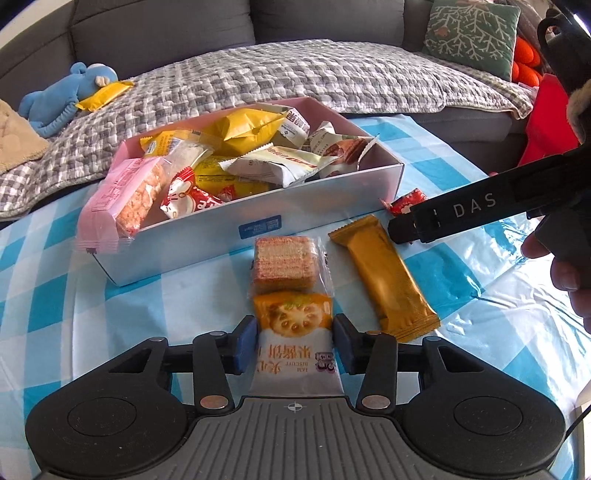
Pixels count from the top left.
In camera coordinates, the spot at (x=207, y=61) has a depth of 50.1 centimeters.
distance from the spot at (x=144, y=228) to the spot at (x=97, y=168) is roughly 24.2 centimeters
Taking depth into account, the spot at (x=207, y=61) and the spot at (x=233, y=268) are 57.4 centimeters apart.
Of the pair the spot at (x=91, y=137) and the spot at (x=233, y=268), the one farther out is the spot at (x=91, y=137).
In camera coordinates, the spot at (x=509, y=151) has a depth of 61.3 centimeters.
